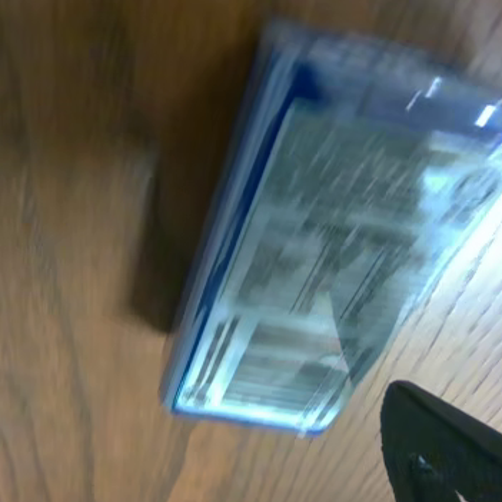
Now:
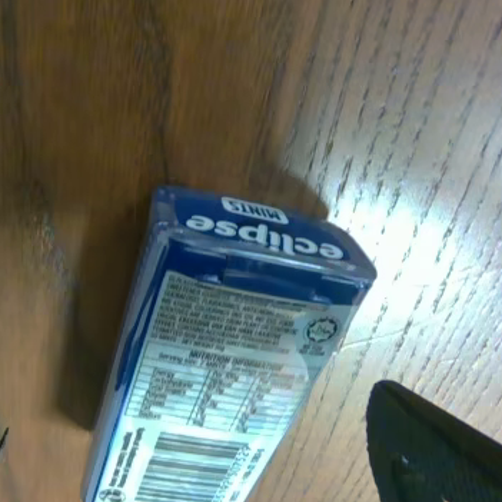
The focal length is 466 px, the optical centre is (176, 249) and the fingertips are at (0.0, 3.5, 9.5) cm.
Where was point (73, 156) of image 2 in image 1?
out of view
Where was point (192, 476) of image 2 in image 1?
[287, 379]
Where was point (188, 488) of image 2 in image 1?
[280, 392]
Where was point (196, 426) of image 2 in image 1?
[300, 318]
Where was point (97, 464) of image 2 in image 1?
[180, 364]
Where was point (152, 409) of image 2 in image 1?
[252, 293]
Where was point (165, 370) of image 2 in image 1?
[273, 244]
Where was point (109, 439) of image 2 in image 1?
[197, 333]
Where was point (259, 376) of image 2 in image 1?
[386, 252]
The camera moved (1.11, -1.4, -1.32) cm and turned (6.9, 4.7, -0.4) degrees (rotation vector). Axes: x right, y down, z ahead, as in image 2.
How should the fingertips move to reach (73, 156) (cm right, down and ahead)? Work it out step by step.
In image 1: out of view, so can't triangulate
Estimated depth ≈ 8.6 cm
Right of the camera = (x − centre x) × depth ÷ focal length = (73 − 176) × 8.6 ÷ 466 = -1.9 cm
Down from the camera = (y − centre y) × depth ÷ focal length = (156 − 249) × 8.6 ÷ 466 = -1.7 cm
From the fingertips = (right, down, depth) − fingertips = (-1.9, -1.7, 8.6) − (0.0, 3.5, 9.5) = (-1.9, -5.2, -0.9) cm
Would closing now pinch that exact spot? no
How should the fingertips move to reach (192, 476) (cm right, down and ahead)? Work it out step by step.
In image 1: (287, 379)
Lens distortion: small
With the camera's turn undone = (287, 379) rotated by (-6.9, -4.7, 0.4) degrees = (250, 440)
Parallax in x = 250 − 192 = 58 px
Pixels from centre = 250 − 176 = 74 px
Depth = (focal length × move right − pixels from centre × move ahead) ÷ parallax = (466 × 1.11 − 74 × (-1.32)) ÷ 58 = (517.26 − (-97.68)) ÷ 58 = 614.94 ÷ 58 = 10.6 cm
Right of the camera = (x − centre x) × depth ÷ focal length = (192 − 176) × 10.6 ÷ 466 = 0.4 cm
Down from the camera = (y − centre y) × depth ÷ focal length = (476 − 249) × 10.6 ÷ 466 = 5.2 cm
From the fingertips = (right, down, depth) − fingertips = (0.4, 5.2, 10.6) − (0.0, 3.5, 9.5) = (0.4, 1.7, 1.1) cm
Would closing now pinch that exact spot? no
